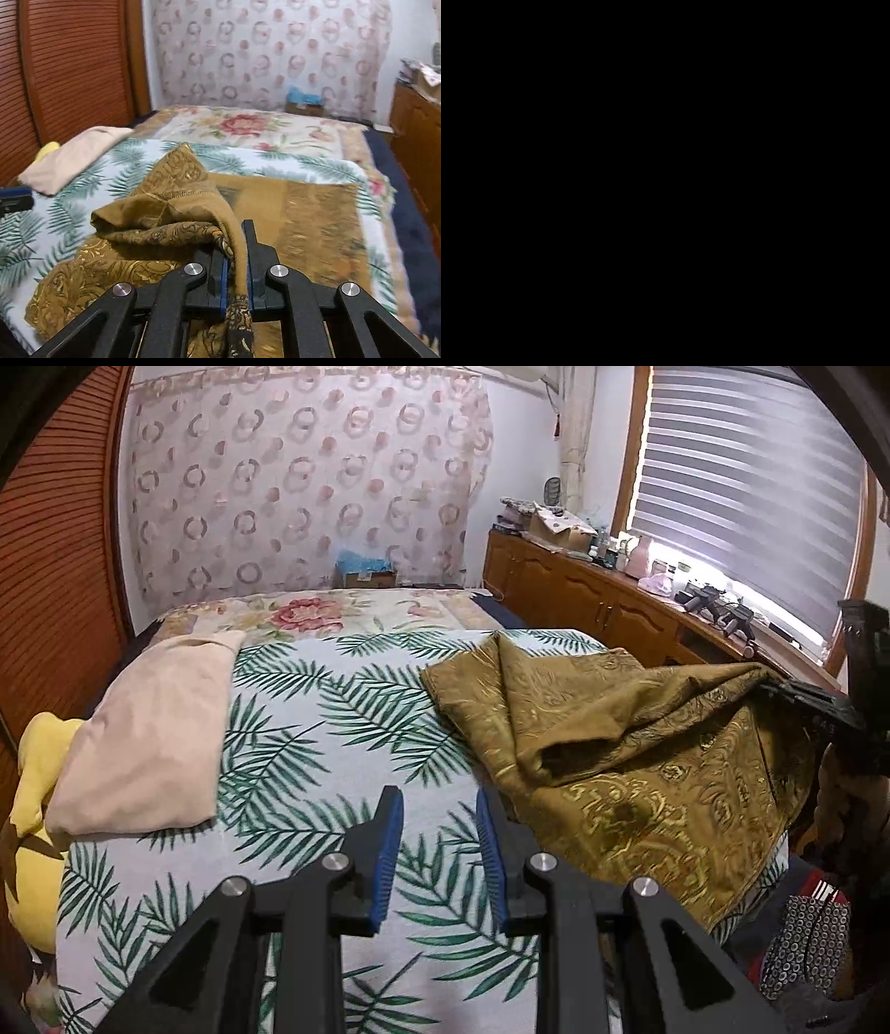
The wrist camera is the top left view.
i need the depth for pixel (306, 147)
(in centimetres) around 104.7 cm
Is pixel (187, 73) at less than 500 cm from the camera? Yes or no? yes
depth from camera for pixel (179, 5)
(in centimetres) around 174.6 cm
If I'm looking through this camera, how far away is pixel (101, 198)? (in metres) around 0.350 m
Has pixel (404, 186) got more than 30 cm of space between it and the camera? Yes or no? yes
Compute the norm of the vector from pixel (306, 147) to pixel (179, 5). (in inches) around 73.6 in
